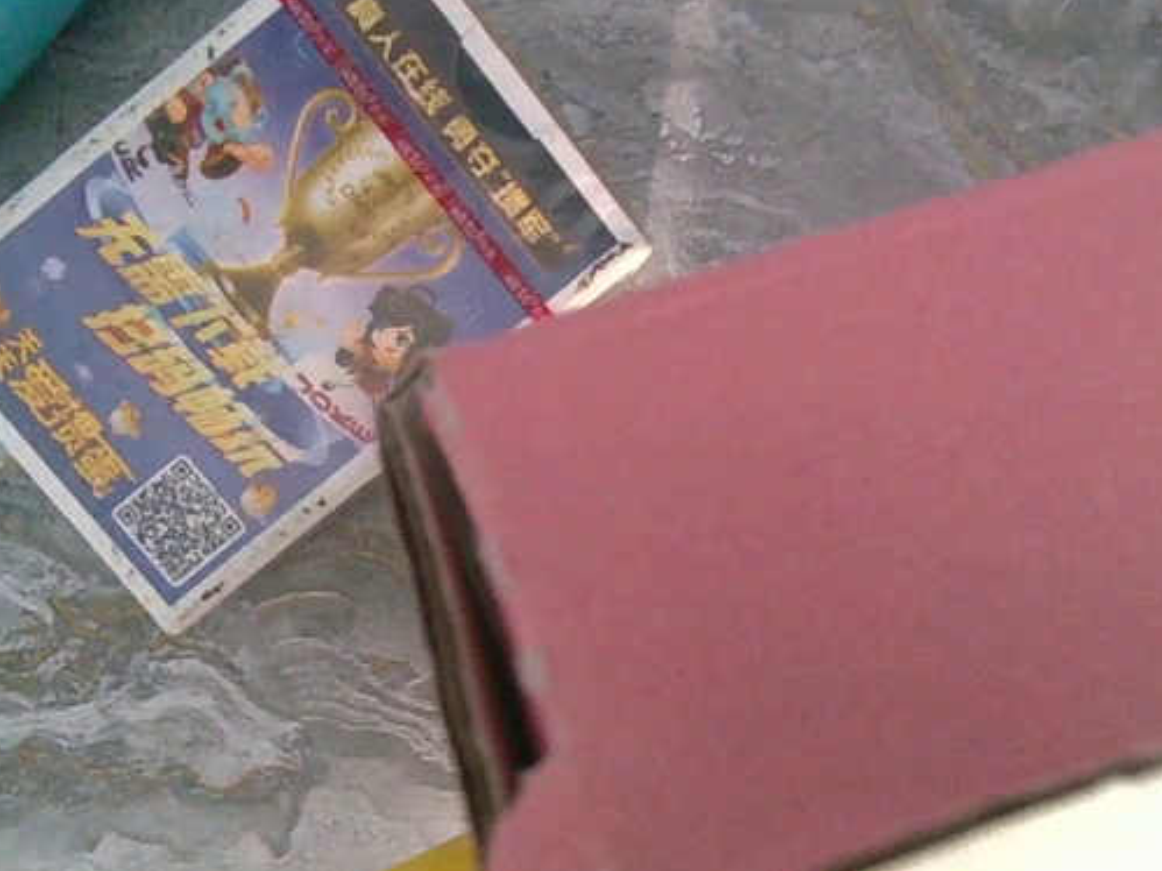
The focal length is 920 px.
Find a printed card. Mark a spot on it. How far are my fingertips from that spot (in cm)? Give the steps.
Where the fingertips would meet: pixel (601, 859), depth ≈ 9.3 cm
Printed card: pixel (275, 280), depth ≈ 12.5 cm
Forward = object depth - fingertip depth = 12.5 - 9.3 = 3.2 cm
Right of the fingertips ≈ -4.4 cm
Down from the fingertips ≈ -6.7 cm
Total distance = √(forward² + right² + down²) = √(3.2² + (-4.4)² + (-6.7)²) = 8.6 cm
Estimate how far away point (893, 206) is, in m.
0.147
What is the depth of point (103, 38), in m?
0.137
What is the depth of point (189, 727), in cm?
15.0
